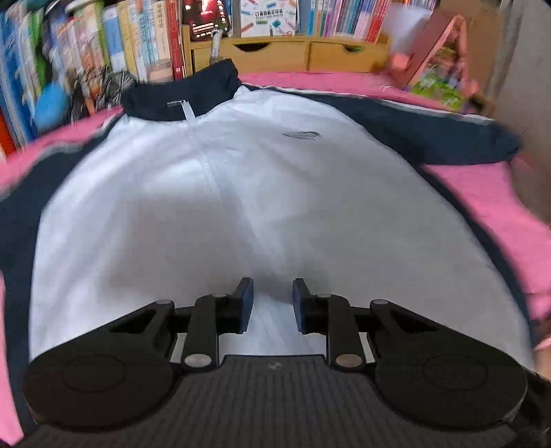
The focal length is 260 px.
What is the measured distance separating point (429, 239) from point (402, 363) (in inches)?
6.79

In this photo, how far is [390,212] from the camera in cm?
21.3

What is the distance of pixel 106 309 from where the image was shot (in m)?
0.152

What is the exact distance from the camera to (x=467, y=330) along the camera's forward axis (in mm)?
138

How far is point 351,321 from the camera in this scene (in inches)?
3.21

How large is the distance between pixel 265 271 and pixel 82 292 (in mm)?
150

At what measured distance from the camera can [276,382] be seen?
2.07 inches

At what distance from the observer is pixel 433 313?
150mm

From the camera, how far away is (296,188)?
0.776ft

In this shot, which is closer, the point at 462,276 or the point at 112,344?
the point at 112,344

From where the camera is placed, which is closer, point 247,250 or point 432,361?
point 432,361

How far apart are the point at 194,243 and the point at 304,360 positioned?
148 mm

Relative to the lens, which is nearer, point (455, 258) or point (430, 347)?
point (430, 347)

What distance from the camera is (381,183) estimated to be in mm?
241

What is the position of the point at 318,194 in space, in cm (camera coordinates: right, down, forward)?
(4.0, -2.6, 22.8)

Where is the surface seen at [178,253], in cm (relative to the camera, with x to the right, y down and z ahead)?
(-7.2, 2.2, 18.5)

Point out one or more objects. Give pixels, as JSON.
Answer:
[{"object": "pink desk cover", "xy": [482, 192]}]

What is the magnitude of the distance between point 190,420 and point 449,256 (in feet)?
0.713
